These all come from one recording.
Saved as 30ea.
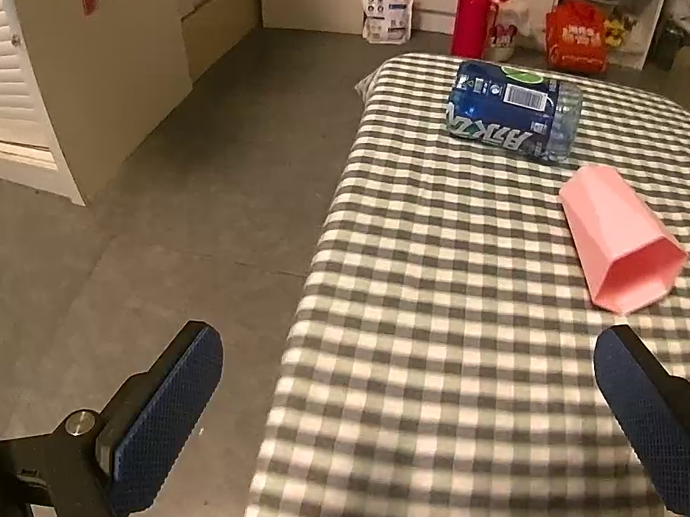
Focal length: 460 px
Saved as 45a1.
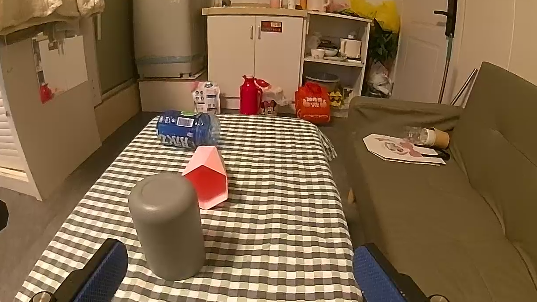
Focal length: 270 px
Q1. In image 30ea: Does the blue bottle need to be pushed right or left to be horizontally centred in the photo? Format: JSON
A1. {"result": "left"}

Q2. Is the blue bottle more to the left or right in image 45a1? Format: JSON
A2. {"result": "left"}

